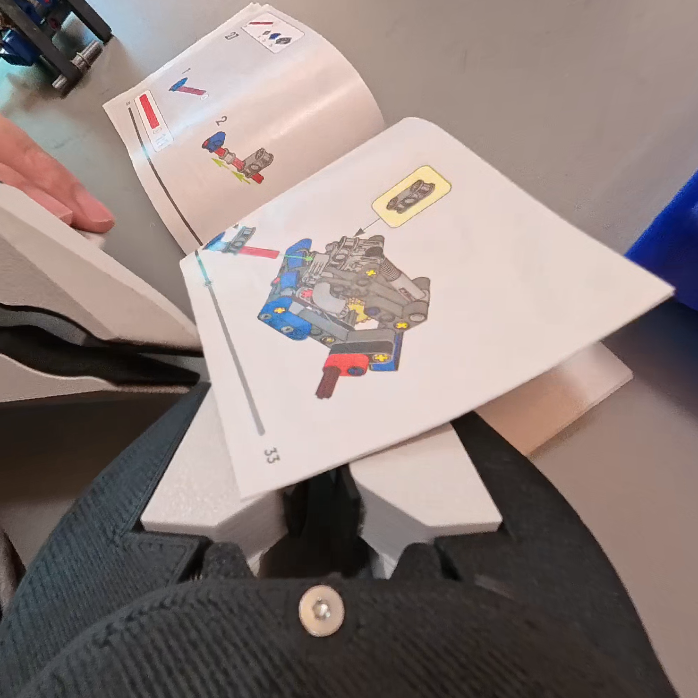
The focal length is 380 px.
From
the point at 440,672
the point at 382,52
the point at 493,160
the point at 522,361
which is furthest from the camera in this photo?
the point at 382,52

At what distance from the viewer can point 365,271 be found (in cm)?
10.5

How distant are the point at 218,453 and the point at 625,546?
0.411 feet

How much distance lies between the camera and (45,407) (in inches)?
6.42

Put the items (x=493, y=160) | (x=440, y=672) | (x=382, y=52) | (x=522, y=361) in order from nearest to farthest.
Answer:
1. (x=440, y=672)
2. (x=522, y=361)
3. (x=493, y=160)
4. (x=382, y=52)

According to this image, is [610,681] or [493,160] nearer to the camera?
[610,681]

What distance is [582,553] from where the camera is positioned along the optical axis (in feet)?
0.21

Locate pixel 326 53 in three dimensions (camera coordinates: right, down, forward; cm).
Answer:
(-1.2, -13.6, 17.2)

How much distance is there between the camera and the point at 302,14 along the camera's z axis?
20.3cm

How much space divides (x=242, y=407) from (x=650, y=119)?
0.19 m

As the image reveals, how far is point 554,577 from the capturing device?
60 millimetres

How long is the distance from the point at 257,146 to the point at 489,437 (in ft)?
0.50

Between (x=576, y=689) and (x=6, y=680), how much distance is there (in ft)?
0.22

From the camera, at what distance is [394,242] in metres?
0.11

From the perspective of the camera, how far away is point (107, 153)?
0.651 ft

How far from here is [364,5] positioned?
0.20 m

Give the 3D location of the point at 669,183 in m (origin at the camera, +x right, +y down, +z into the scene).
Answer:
(0.117, -0.061, 0.150)

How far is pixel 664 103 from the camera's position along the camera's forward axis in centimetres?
15.9

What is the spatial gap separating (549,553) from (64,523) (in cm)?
7.9

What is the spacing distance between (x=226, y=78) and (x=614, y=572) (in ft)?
0.76

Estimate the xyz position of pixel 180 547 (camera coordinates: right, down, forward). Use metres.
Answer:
(-0.027, 0.031, 0.059)

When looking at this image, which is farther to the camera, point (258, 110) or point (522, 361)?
point (258, 110)

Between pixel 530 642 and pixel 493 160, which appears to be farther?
pixel 493 160
